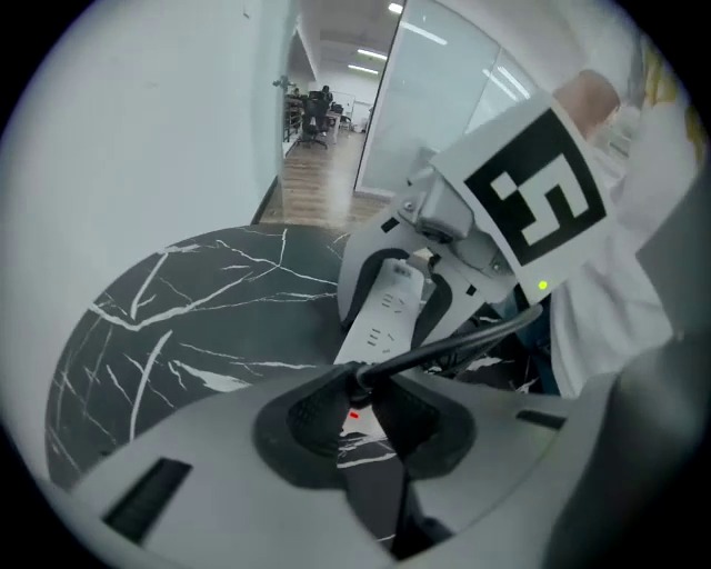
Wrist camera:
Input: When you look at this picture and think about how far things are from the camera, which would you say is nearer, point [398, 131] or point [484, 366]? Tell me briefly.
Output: Closer: point [484, 366]
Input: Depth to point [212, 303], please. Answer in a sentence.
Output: It's roughly 6 inches from the lens.
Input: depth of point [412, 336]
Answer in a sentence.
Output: Its depth is about 6 inches.
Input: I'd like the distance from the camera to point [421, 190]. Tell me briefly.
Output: Depth: 3 inches.
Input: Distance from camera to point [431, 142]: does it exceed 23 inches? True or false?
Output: true
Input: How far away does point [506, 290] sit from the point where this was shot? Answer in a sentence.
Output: Its depth is about 4 inches.
